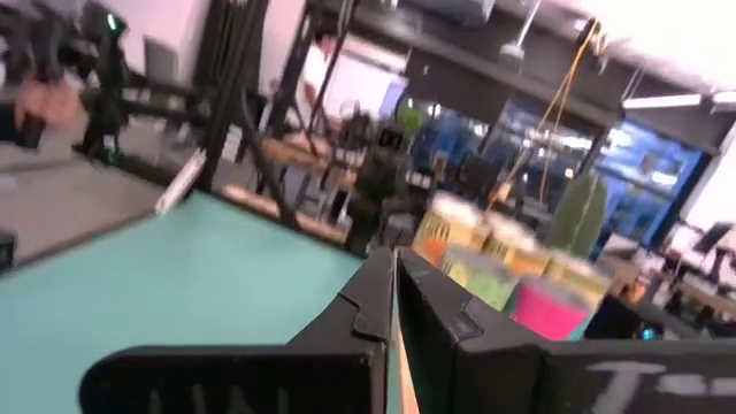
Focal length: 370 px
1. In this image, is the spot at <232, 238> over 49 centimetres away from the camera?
yes
